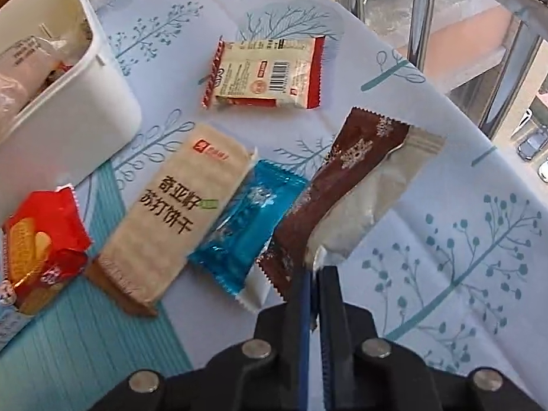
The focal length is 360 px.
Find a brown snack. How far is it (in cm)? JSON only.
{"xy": [375, 157], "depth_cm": 12.5}
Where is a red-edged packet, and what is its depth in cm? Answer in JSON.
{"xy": [266, 72], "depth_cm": 24.0}
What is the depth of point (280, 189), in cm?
20.4
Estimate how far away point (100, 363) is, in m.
0.178
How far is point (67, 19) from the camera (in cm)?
31.6
